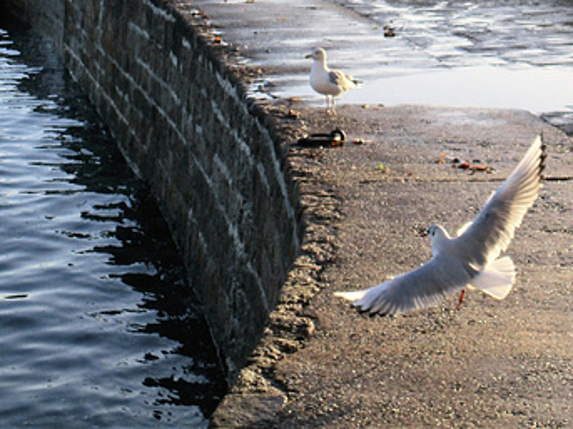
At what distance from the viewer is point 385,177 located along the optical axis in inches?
289

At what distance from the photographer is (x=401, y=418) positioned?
167 inches

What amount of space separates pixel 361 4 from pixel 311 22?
211 centimetres

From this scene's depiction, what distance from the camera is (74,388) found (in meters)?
8.52

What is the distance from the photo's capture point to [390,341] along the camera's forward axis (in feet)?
16.1

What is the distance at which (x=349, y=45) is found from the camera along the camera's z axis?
1215cm

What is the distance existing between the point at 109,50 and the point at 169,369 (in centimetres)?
817

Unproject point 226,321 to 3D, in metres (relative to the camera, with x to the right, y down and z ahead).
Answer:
(-0.44, 0.79, 9.00)

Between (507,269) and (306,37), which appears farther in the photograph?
(306,37)

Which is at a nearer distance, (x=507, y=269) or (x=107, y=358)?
(x=507, y=269)

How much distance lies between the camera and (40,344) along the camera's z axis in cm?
932

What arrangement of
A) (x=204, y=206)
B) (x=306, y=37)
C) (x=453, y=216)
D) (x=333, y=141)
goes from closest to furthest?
(x=453, y=216) < (x=333, y=141) < (x=204, y=206) < (x=306, y=37)

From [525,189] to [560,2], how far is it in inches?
429

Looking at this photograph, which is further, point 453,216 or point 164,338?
point 164,338

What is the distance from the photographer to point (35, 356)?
358 inches

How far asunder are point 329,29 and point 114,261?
3.80m

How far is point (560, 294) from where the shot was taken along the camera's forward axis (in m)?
5.35

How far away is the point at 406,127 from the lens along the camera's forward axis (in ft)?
28.6

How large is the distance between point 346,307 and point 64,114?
12.2m

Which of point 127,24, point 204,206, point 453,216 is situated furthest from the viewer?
point 127,24

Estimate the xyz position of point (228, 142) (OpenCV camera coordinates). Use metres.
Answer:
(-0.47, -0.59, 9.92)

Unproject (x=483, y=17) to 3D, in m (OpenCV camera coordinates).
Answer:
(2.36, -2.36, 14.32)

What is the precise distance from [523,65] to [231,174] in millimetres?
3375
